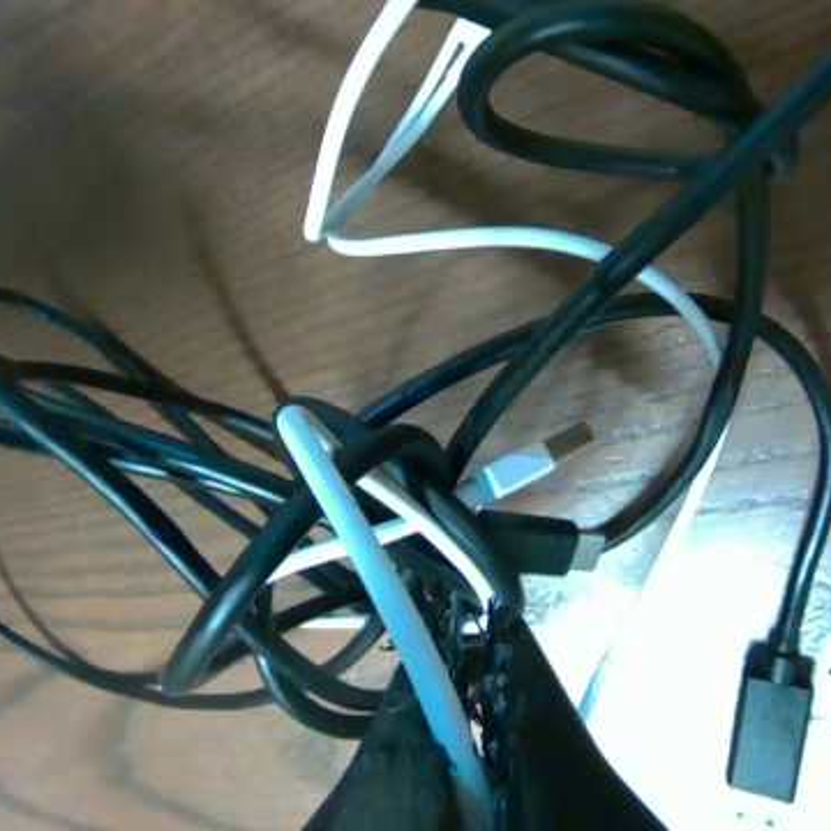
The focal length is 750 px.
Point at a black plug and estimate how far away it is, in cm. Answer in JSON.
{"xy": [772, 712], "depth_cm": 16.5}
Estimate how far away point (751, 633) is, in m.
0.169
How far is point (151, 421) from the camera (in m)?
0.235
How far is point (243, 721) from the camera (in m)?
0.241
